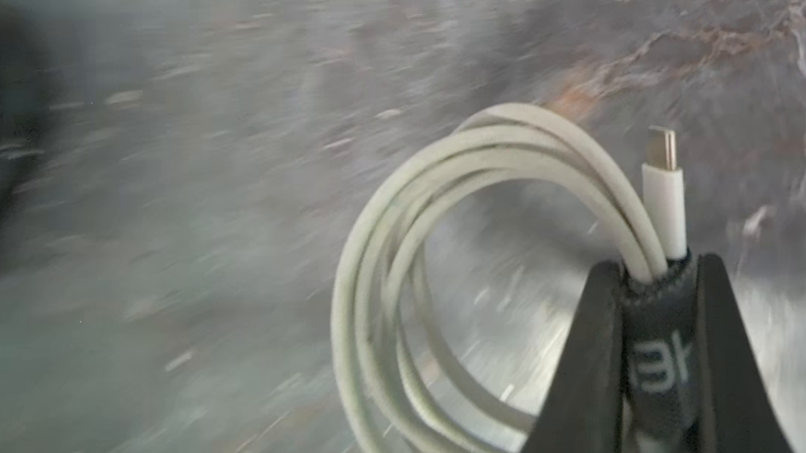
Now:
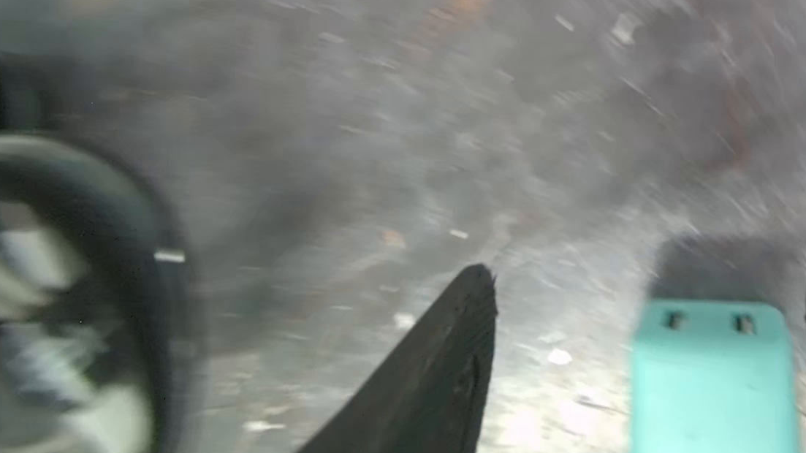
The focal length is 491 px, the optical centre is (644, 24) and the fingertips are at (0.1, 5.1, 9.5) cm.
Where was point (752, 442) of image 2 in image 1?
out of view
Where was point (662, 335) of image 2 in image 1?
out of view
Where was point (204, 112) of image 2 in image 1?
[222, 151]
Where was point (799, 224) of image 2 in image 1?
out of view
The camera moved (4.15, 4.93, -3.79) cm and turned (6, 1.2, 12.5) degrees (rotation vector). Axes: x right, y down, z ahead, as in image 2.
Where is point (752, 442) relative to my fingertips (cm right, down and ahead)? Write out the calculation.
Match in image 1: out of view, so can't triangulate
Depth ≈ 11.5 cm
Right of the camera ≈ 2.5 cm
Down from the camera ≈ 9.2 cm
Offset = (right, down, depth) - fingertips = (2.5, 9.2, 11.5) - (0.1, 5.1, 9.5) = (2.4, 4.1, 2.0) cm
Between the fingers? no
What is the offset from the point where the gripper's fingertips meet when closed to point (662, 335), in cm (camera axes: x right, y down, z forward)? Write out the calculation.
Match in image 1: out of view, so can't triangulate
Depth ≈ 12.4 cm
Right of the camera ≈ 0.4 cm
Down from the camera ≈ 7.3 cm
Offset = (right, down, depth) - fingertips = (0.4, 7.3, 12.4) - (0.1, 5.1, 9.5) = (0.3, 2.2, 2.9) cm
Between the fingers? no
